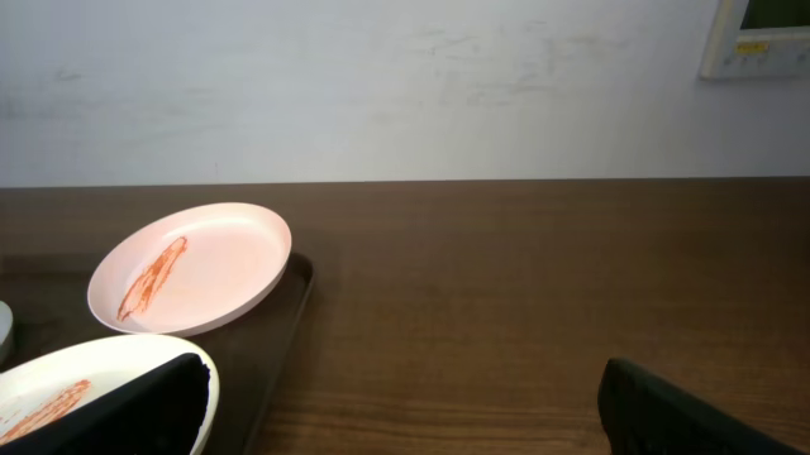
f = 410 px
- How far forward along the tool axis does the plate near (193, 271) sit relative to the gripper's fingertips (centimeters)?
= 28.7
- Find the left/right offset of the plate near (193, 271) relative to the tips of the gripper. I need it in centimeters. Use signs: + is right.
= -21.5
